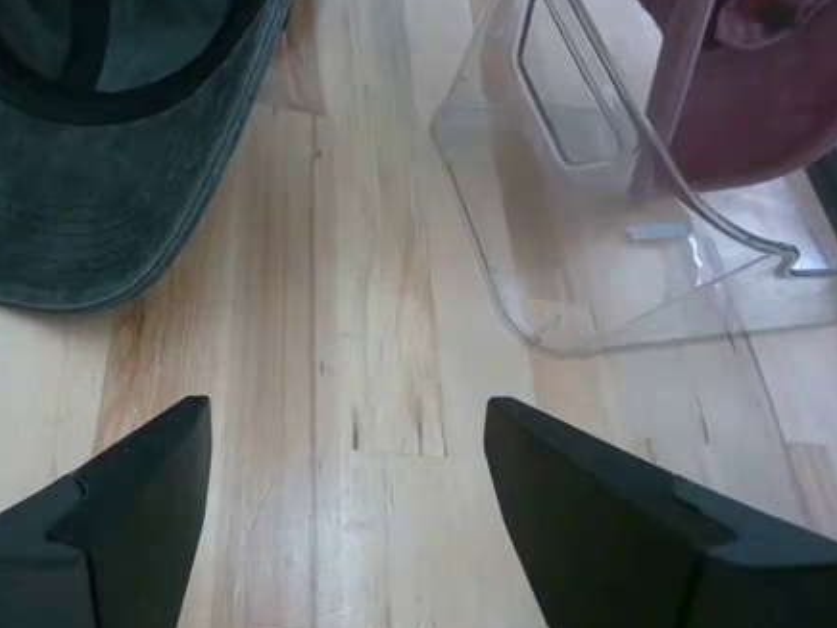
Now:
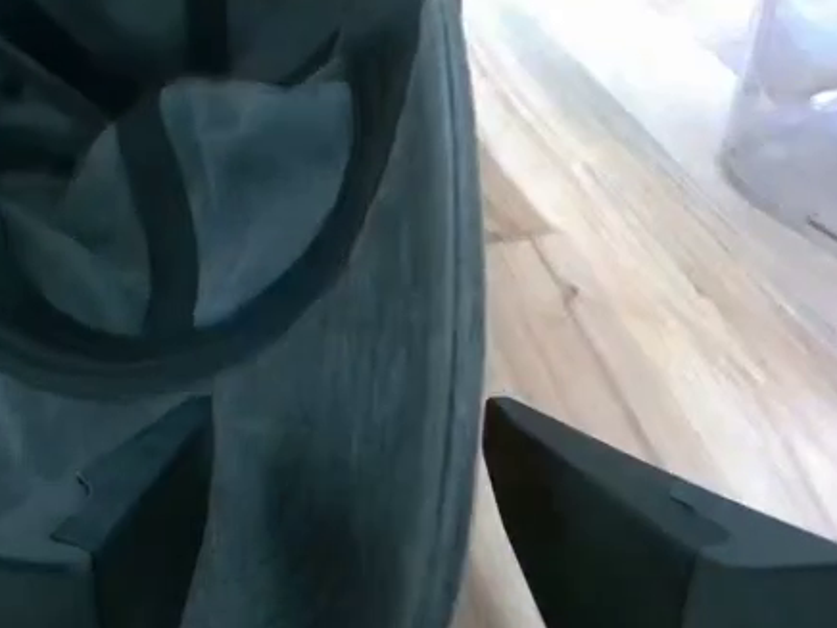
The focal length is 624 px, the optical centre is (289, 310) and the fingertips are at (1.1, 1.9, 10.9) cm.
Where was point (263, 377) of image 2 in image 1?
[134, 134]
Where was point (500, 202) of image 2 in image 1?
[308, 88]
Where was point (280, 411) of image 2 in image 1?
[138, 154]
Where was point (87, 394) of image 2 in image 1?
[24, 108]
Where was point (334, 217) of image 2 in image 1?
[197, 61]
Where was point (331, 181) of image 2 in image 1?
[204, 36]
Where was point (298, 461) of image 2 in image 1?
[138, 182]
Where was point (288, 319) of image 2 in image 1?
[154, 110]
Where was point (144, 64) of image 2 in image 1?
out of view
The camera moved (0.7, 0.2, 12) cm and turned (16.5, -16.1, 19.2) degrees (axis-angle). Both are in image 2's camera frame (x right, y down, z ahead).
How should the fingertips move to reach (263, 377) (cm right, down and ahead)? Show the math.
Match in image 1: (134, 134)
Lens distortion: small, but the point shifts too little to triangulate reliably
Depth by eye ≈ 12.5 cm
Right of the camera = (x - centre x) * depth / focal length = (263 - 289) * 12.5 / 624 = -0.5 cm
Down from the camera = (y - centre y) * depth / focal length = (377 - 310) * 12.5 / 624 = 1.3 cm
From the fingertips = (right, down, depth) - fingertips = (-0.5, 1.3, 12.5) - (1.1, 1.9, 10.9) = (-1.6, -0.6, 1.6) cm
Between the fingers? no
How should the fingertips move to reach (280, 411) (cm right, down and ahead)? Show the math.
Match in image 1: (138, 154)
Lens distortion: too large to triangulate
Depth by eye ≈ 11.7 cm
Right of the camera = (x - centre x) * depth / focal length = (280 - 289) * 11.7 / 624 = -0.2 cm
Down from the camera = (y - centre y) * depth / focal length = (411 - 310) * 11.7 / 624 = 1.9 cm
From the fingertips = (right, down, depth) - fingertips = (-0.2, 1.9, 11.7) - (1.1, 1.9, 10.9) = (-1.3, 0.0, 0.8) cm
Between the fingers? maybe
